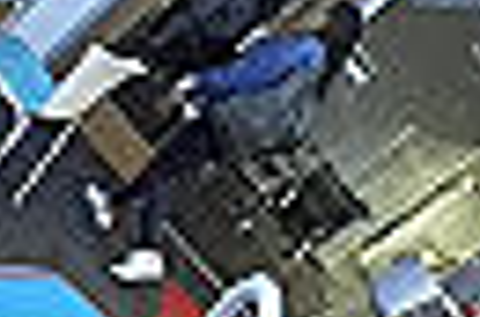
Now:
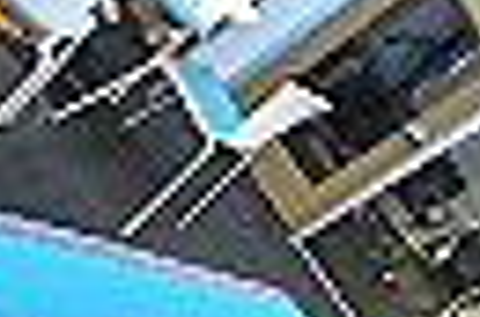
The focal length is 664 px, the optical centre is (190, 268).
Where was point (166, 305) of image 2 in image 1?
out of view
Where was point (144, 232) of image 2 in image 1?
out of view
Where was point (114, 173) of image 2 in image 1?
out of view
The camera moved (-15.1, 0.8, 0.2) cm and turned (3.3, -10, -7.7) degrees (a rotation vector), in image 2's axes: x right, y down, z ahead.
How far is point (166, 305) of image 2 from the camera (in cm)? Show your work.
Match in image 1: out of view, so can't triangulate
Depth by eye ≈ 61.6 cm
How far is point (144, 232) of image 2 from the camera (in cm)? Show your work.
Match in image 1: out of view, so can't triangulate
Depth by eye ≈ 228.0 cm
